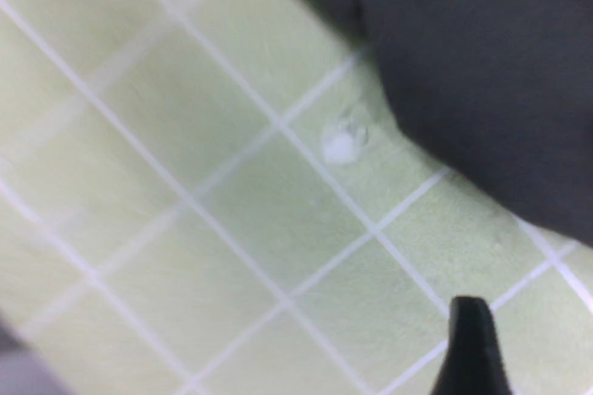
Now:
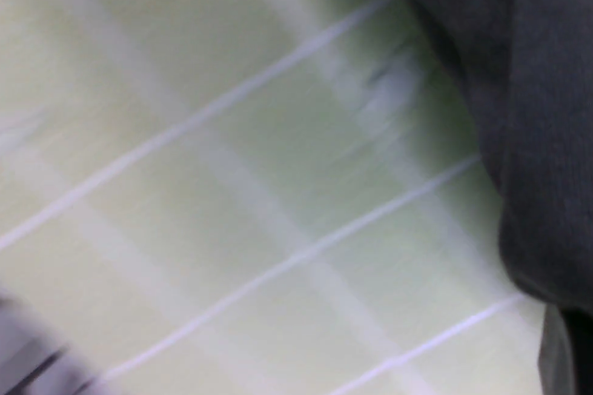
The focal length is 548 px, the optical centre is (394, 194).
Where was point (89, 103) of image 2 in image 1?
[140, 200]
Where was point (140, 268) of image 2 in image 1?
[186, 321]
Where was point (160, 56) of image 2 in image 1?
[183, 157]
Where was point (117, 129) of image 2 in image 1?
[160, 215]
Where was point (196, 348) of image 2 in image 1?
[236, 385]
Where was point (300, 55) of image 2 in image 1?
[278, 138]
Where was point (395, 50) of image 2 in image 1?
[344, 121]
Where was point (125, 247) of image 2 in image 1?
[174, 305]
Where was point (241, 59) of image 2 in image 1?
[238, 149]
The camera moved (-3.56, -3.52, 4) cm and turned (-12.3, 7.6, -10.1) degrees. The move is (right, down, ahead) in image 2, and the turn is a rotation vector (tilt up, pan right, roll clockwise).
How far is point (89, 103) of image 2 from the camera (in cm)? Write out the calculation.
Match in image 1: (140, 200)
Lens distortion: small
With the camera's turn undone = (140, 200) rotated by (12.3, -7.6, 10.1) degrees = (50, 20)
Parallax in y = 20 − 103 = -83 px
Pixels from centre = 20 − 194 = -174 px
Depth = (focal length × move down − pixels from centre × move ahead) ÷ parallax = (548 × (-3.52) − (-174) × 4) ÷ (-83) = (-1928.96 − (-696)) ÷ (-83) = -1232.96 ÷ (-83) = 14.9 cm
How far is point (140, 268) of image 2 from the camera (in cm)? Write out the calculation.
Match in image 1: (186, 321)
Lens distortion: small
With the camera's turn undone = (186, 321) rotated by (12.3, -7.6, 10.1) degrees = (93, 159)
Parallax in y = 159 − 268 = -109 px
Pixels from centre = 159 − 194 = -35 px
Depth = (focal length × move down − pixels from centre × move ahead) ÷ parallax = (548 × (-3.52) − (-35) × 4) ÷ (-109) = (-1928.96 − (-140)) ÷ (-109) = -1788.96 ÷ (-109) = 16.4 cm
